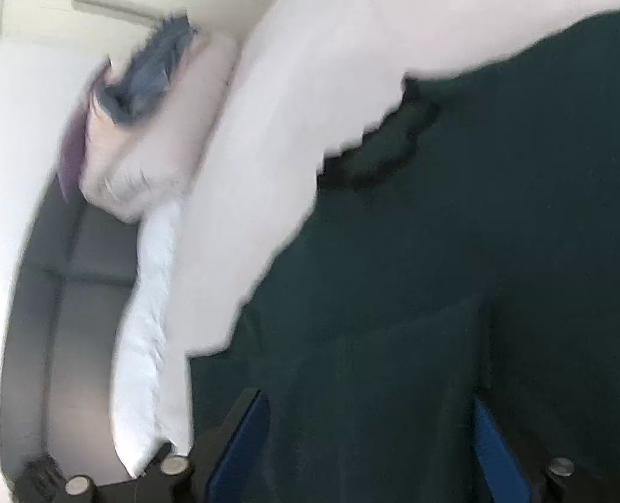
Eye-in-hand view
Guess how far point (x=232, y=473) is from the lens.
7.6cm.
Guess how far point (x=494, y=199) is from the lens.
10.7cm.
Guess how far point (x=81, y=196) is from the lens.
137.1cm.
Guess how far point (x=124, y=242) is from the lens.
140.1cm.
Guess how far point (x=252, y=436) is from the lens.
9.2cm.
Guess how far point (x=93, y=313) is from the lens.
125.5cm.
